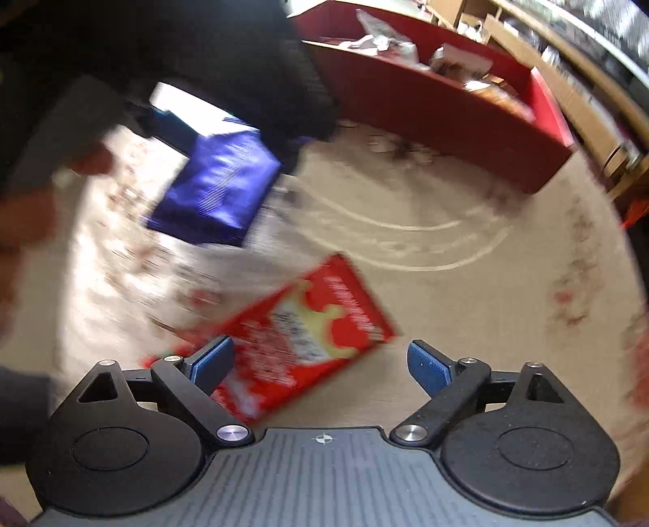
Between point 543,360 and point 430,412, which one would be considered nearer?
point 430,412

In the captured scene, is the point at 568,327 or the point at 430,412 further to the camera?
the point at 568,327

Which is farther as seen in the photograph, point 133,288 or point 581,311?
point 581,311

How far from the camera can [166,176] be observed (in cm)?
19.5

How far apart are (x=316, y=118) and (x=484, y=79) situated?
26.9 centimetres

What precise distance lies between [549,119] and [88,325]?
0.425 m

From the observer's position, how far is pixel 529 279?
0.191m

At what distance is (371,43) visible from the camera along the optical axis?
0.222 metres

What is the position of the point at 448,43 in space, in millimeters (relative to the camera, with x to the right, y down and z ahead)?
(155, -287, 272)

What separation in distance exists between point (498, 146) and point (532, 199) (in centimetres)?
6.0

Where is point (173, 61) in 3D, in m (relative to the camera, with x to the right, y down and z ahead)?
(-0.052, -0.074, 0.076)

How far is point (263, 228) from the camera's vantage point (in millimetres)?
184

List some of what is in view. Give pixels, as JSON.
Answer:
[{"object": "red packet", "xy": [308, 336]}]

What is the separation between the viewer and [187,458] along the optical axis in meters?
0.045

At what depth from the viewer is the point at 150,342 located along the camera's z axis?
5.76 inches

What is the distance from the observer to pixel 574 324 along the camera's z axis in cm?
18.0

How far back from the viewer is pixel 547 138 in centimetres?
18.5

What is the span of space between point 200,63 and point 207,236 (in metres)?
0.088
